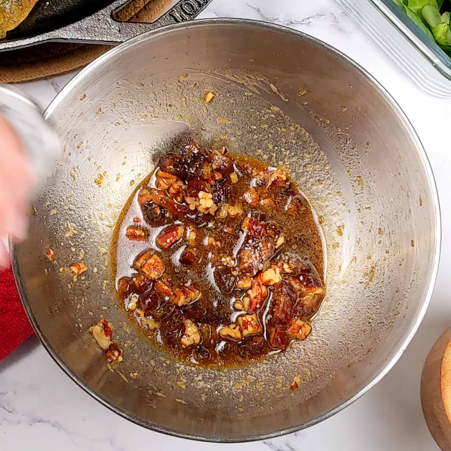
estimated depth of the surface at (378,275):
41 cm
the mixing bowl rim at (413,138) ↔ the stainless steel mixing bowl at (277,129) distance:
9 cm
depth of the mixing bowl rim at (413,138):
38 cm
